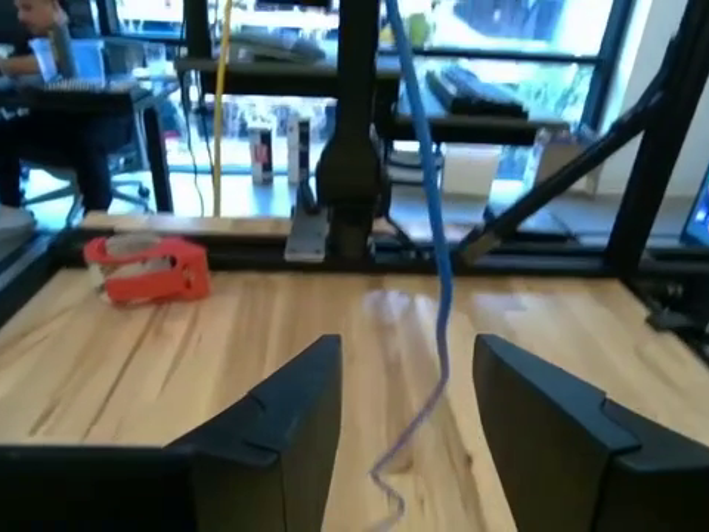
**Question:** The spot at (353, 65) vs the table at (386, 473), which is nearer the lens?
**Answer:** table at (386, 473)

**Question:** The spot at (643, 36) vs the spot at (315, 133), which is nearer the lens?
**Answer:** spot at (643, 36)

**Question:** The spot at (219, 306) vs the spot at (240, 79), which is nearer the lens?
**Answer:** spot at (219, 306)

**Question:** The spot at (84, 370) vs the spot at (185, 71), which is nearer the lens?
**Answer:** spot at (84, 370)

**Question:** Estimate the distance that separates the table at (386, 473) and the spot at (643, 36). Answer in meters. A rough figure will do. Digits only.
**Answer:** 3.36

